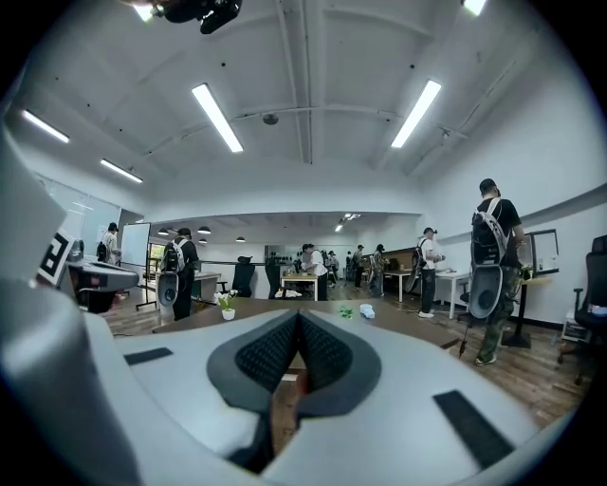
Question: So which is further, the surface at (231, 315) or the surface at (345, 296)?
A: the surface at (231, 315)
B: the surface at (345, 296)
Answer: B

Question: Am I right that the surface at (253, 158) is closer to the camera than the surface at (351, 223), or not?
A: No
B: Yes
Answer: B

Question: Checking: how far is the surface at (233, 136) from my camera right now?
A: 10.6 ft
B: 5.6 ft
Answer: B

